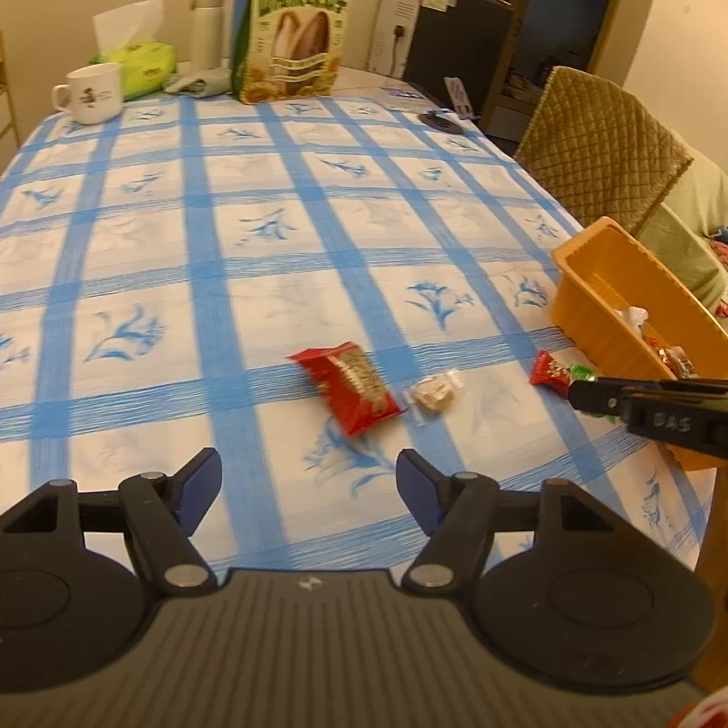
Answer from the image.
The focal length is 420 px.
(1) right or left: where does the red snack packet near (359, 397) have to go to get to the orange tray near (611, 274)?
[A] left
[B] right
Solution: B
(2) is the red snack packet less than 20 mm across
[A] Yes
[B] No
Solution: B
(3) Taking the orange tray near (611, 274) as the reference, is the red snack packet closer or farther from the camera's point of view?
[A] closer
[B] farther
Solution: A
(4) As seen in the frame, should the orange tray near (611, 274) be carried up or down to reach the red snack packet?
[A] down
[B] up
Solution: A
